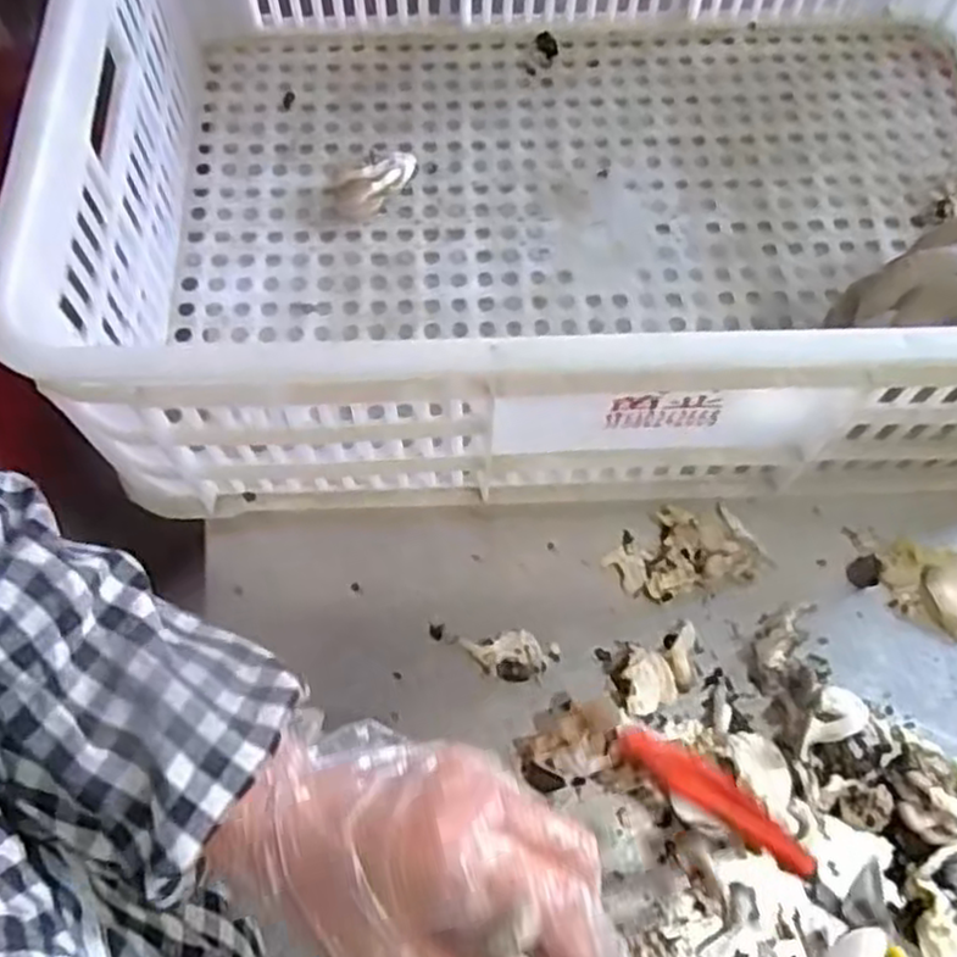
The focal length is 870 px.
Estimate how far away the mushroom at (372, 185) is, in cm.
58.9
